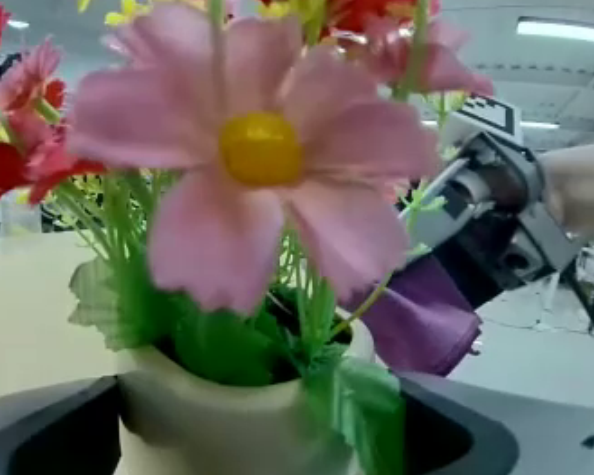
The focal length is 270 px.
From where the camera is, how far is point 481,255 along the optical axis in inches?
7.79

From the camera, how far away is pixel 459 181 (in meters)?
0.179

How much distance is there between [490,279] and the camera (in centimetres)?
19.8

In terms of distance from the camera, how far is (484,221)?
19.8 cm

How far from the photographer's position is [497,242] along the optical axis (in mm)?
202

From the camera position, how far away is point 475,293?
199 mm

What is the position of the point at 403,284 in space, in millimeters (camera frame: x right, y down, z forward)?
(66, 29, 166)

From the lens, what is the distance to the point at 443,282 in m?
0.169

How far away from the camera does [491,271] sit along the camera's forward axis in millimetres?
198

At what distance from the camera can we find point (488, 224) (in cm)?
19.9

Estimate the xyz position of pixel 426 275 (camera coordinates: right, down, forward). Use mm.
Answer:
(84, 24, 170)
